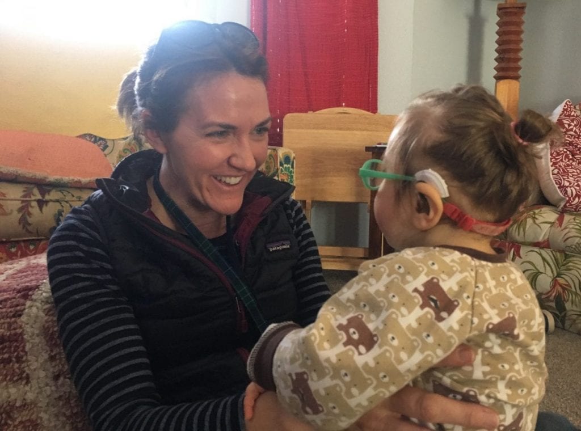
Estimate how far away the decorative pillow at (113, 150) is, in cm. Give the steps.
Opposite edges: (78, 138), (143, 140)
Real size ≈ 22.3 cm
Size in the image = √((143 − 78)² + (140 − 138)²) = 65 px
Focal length ≈ 490 px
Depth = focal length × real size / size in the image = 490 × 22.3 / 65 = 168.1 cm
